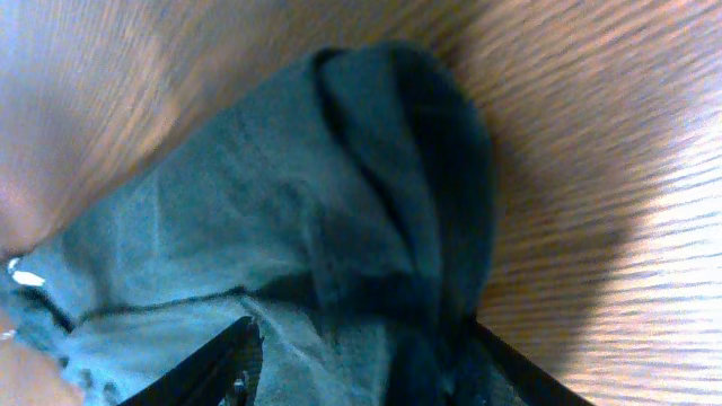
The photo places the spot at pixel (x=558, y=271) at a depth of 8 cm.
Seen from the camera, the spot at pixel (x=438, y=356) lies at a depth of 9 cm.
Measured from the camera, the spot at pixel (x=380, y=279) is 9 cm away.
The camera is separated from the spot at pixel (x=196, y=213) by 13 cm.
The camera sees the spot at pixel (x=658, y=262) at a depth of 6 cm.
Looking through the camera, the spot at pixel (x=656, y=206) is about 6 cm away.
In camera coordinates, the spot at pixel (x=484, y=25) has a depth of 6 cm.
